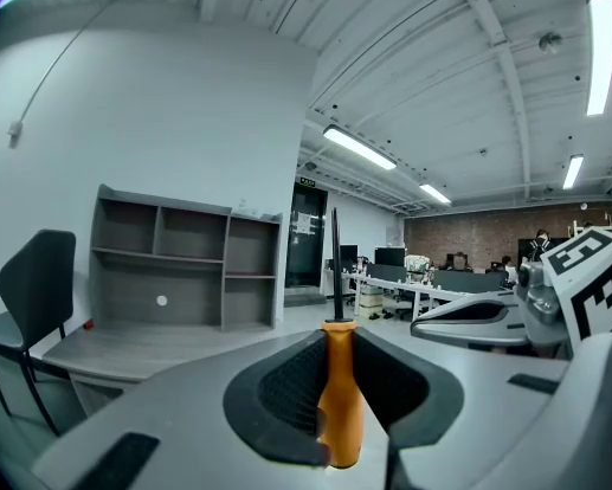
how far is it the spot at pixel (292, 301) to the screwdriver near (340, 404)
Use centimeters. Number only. 373
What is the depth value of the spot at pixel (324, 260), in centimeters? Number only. 429
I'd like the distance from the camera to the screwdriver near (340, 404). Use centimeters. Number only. 9
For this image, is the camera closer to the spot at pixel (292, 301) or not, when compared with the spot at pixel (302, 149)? nope
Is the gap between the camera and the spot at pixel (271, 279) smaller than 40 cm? nope
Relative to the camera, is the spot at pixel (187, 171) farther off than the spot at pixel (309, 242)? nope
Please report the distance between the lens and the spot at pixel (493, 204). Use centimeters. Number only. 298
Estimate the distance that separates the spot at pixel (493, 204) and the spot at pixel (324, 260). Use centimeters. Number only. 463
